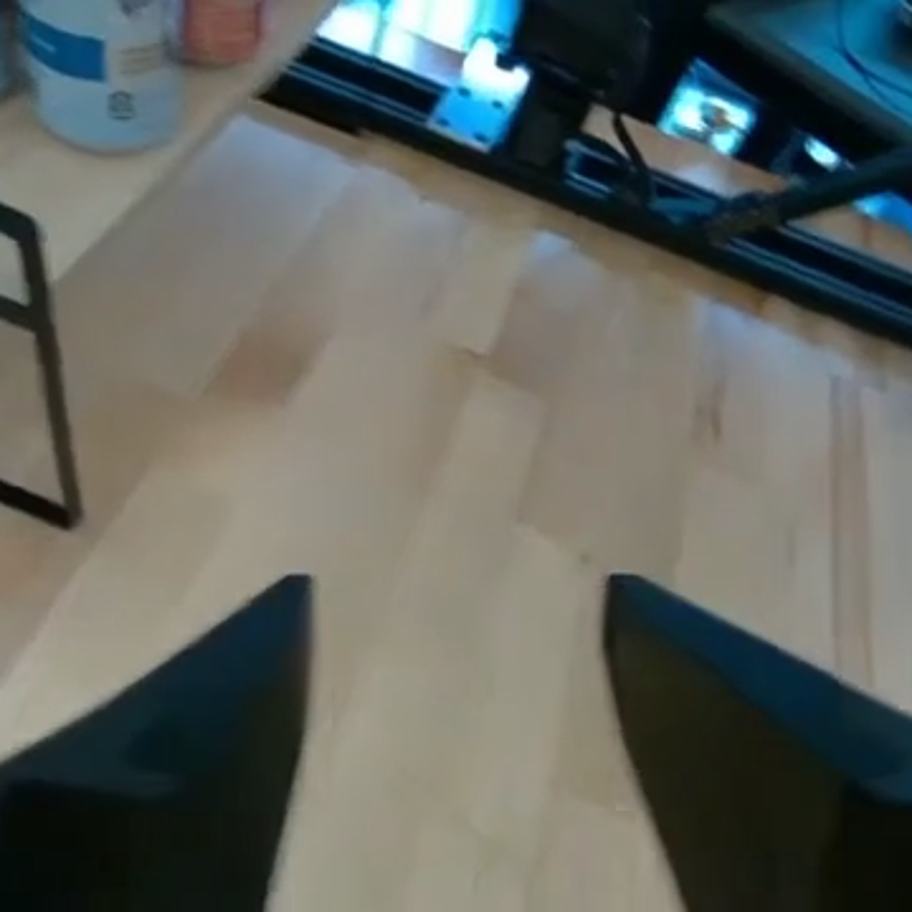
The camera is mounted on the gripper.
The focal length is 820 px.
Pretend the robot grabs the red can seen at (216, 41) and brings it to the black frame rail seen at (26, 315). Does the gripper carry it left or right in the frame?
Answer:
left
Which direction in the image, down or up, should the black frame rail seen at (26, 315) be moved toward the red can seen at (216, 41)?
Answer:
up
